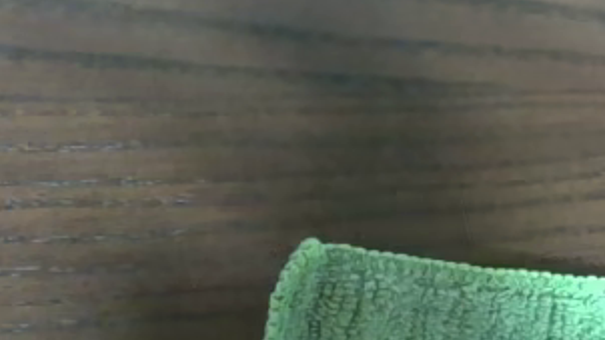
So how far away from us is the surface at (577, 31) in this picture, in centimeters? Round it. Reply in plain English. 17 cm, roughly.
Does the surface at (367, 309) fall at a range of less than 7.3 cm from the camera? no
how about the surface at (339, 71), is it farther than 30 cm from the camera no
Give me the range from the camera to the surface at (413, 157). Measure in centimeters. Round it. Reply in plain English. 15 cm or so.
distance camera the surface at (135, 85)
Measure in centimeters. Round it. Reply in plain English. Looks like 15 cm.
